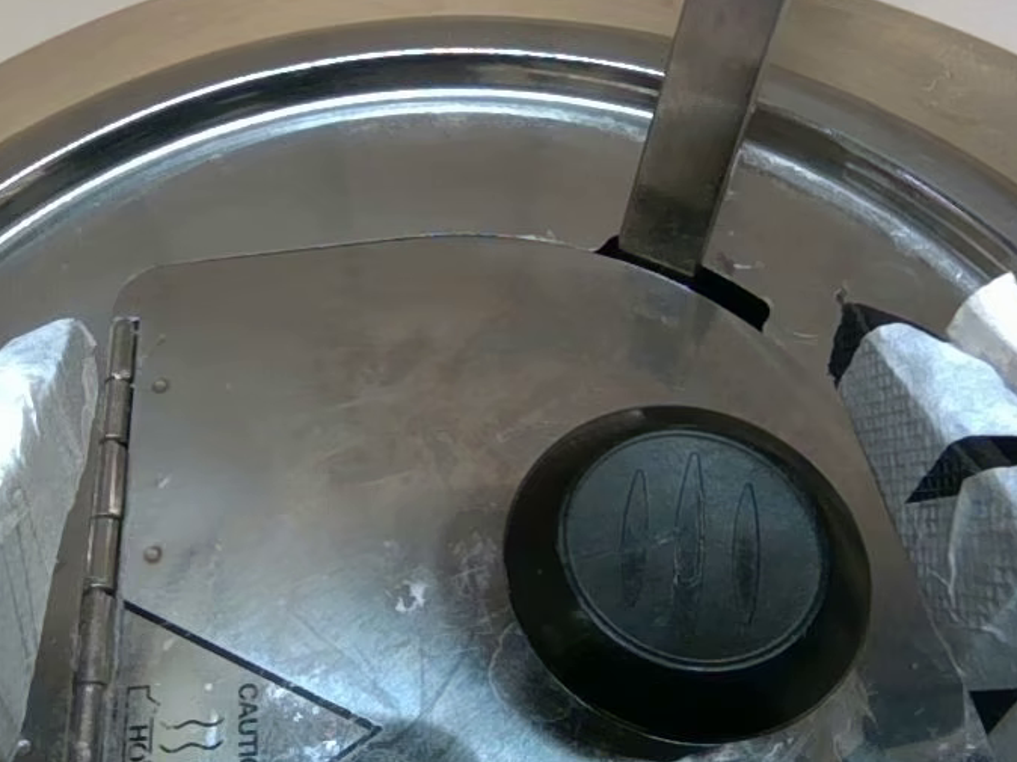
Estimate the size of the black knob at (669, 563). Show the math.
True size ~ 4.5 cm
Edge pixels: (531, 471), (841, 678)
Size in the image = sqrt((841 - 531)**2 + (678 - 471)**2) = 373 px
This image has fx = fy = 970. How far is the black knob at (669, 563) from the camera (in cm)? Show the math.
Depth = focal length * true size / size in the image = 970 * 4.5 / 373 = 11.7 cm
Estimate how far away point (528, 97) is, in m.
0.193
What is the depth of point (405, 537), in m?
0.149
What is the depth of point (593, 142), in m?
0.187
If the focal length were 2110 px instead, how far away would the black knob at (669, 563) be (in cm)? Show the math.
Depth = focal length * true size / size in the image = 2110 * 4.5 / 373 = 25.5 cm
